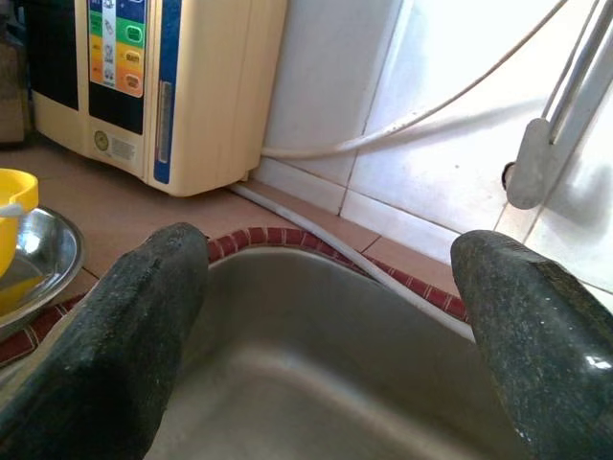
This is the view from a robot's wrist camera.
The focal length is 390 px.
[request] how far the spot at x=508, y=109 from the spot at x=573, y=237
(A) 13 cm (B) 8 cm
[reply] (A) 13 cm
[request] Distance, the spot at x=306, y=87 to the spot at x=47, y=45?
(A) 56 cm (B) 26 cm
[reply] (B) 26 cm
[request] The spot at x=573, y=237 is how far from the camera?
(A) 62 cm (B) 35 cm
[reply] (B) 35 cm
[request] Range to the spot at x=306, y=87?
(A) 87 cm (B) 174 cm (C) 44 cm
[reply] (C) 44 cm
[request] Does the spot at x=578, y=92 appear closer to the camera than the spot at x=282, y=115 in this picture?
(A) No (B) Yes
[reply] (B) Yes
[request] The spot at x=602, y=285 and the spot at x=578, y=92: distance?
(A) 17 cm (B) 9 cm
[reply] (A) 17 cm
